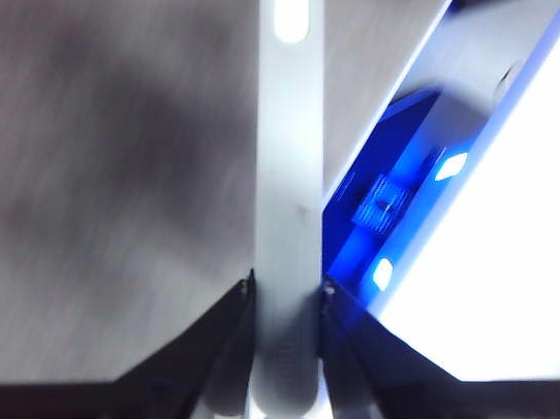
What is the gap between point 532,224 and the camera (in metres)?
0.213

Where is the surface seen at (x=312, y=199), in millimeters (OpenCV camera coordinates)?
(8, -2, 118)

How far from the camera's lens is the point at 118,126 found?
0.212 meters

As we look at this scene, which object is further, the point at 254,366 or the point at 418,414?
the point at 254,366

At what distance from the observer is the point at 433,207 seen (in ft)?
0.731

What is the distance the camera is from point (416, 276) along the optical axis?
215 millimetres

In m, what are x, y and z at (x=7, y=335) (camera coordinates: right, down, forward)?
(-0.123, 0.057, 0.217)

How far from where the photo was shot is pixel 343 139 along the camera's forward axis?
0.699ft

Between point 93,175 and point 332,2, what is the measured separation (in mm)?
134

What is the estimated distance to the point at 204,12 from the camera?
21.1 centimetres

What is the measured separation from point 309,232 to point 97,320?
142mm

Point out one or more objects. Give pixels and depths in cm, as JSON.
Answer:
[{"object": "grey handle", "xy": [289, 154], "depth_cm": 11.8}]

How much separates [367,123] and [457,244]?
2.71 inches

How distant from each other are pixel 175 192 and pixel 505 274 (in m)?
0.155

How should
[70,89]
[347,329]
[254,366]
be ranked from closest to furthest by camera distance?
[347,329], [254,366], [70,89]

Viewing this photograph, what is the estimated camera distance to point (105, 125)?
212 mm

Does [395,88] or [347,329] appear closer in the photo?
[347,329]

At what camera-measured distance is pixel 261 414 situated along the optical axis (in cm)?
11.7
